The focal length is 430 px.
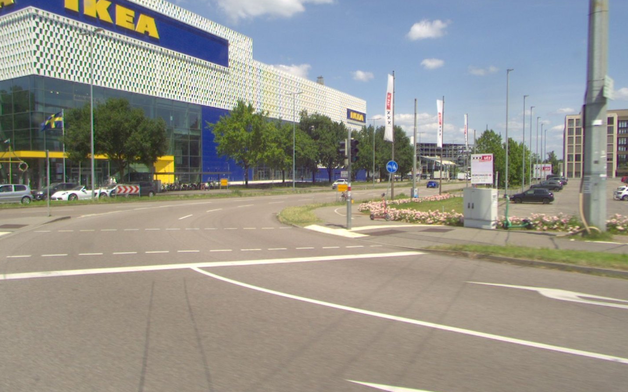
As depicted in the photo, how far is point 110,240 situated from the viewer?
39.8 ft

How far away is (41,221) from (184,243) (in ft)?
30.9

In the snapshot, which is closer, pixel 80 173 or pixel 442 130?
pixel 442 130

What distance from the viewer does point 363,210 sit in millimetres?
27015

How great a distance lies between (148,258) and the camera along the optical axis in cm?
907

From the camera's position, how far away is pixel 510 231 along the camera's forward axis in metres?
14.0

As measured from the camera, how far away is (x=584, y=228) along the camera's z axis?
13498 mm

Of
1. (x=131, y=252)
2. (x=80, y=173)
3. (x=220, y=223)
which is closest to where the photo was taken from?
(x=131, y=252)

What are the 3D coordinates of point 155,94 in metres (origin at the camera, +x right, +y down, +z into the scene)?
(-28.06, -17.20, 74.86)

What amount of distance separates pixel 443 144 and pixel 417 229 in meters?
36.7

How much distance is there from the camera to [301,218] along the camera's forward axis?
19313 millimetres

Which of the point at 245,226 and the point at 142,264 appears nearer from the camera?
the point at 142,264

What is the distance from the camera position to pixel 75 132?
4568cm

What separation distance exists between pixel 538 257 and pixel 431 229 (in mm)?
6592

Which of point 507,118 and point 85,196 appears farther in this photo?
point 507,118

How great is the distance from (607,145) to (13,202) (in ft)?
101

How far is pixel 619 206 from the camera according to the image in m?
39.9

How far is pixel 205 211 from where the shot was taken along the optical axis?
26.5 m

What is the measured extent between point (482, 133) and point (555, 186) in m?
13.9

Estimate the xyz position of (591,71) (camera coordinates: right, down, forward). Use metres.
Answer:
(6.86, -2.97, 10.77)

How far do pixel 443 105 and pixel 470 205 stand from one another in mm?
35825

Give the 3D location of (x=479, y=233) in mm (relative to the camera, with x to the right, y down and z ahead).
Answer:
(5116, 1111, 13577)

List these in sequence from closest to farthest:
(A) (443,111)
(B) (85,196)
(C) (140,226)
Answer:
(C) (140,226) < (B) (85,196) < (A) (443,111)
